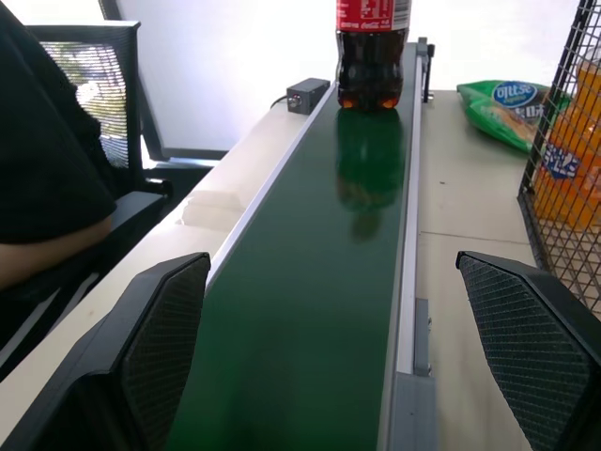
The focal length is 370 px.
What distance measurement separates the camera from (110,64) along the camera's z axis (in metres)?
0.703

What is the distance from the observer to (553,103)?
28.0cm

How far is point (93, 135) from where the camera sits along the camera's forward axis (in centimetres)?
69.1

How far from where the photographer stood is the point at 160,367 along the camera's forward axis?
0.223 ft

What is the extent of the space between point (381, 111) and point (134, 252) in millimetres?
247

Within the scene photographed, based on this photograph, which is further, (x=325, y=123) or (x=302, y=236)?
(x=325, y=123)

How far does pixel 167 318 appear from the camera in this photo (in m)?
0.073

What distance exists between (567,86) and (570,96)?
0.010 meters

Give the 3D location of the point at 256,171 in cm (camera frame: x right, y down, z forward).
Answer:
(-4.7, -6.2, 41.1)

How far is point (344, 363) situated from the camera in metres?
0.126

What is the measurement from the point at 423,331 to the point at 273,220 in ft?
0.308

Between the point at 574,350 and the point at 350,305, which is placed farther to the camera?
the point at 350,305

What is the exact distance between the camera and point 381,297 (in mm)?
149

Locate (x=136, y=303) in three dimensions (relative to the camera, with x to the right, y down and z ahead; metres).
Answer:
(-0.030, 0.014, 0.069)

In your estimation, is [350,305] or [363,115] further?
[363,115]

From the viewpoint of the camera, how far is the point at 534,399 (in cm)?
7.0

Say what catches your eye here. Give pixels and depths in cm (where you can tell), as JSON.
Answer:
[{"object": "bottle", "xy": [373, 52], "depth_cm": 31.1}, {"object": "person", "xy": [47, 179]}]

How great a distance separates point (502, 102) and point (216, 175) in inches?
14.64
